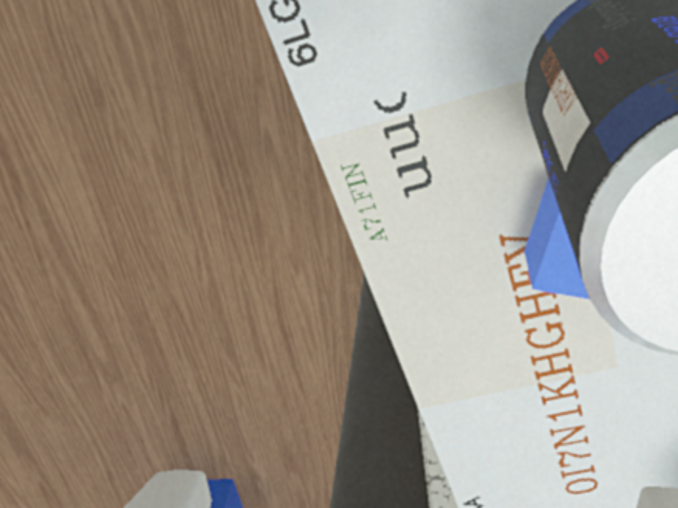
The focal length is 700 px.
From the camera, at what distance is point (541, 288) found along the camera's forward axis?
0.264 metres

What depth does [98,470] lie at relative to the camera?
172.1cm

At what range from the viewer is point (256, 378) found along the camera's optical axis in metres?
1.521

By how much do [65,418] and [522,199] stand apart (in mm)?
1578

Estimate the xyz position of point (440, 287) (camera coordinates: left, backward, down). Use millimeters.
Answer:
(-44, -303, 14)

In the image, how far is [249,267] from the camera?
1377mm

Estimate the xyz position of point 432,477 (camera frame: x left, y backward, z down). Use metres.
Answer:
(-0.050, -0.368, 0.121)

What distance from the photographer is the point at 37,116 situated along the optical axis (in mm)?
1270

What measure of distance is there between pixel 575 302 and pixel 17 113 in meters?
1.190

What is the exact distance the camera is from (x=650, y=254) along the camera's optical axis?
0.487 ft

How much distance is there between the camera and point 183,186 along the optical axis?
4.283 ft

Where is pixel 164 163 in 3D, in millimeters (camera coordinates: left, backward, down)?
(300, -1286, -155)

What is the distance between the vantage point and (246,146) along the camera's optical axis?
1.252 meters

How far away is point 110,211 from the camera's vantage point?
1.348m
